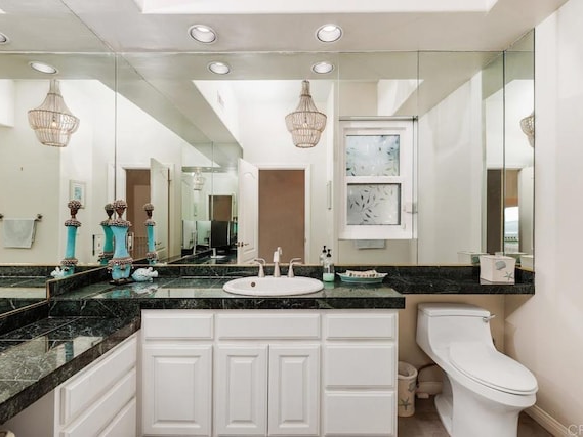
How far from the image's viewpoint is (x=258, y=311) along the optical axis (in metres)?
1.67

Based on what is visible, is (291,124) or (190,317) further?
(291,124)

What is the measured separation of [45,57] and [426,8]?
85.4 inches

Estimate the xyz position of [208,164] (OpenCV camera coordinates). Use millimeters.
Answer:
(-644, -421, 2433)

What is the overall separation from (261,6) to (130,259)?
176cm

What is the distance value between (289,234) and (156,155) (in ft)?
3.91

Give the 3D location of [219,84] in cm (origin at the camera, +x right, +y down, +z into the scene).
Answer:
(-53, -99, 232)

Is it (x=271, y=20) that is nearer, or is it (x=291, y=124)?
(x=271, y=20)

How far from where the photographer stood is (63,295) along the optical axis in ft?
5.70

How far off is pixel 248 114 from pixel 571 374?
8.45 feet

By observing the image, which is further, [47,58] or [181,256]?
[181,256]

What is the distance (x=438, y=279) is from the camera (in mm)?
2155

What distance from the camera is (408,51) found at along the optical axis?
2.22m

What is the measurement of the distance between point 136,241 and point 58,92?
1.05m

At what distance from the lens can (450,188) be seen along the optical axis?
2.37 metres

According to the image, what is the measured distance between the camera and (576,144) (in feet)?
5.61

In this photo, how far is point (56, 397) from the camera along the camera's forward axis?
3.60ft

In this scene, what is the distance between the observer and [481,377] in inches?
63.1

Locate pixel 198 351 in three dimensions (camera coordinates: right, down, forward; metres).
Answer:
(-0.49, 0.71, 1.66)

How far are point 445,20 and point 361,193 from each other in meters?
1.18

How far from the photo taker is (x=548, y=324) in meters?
1.90
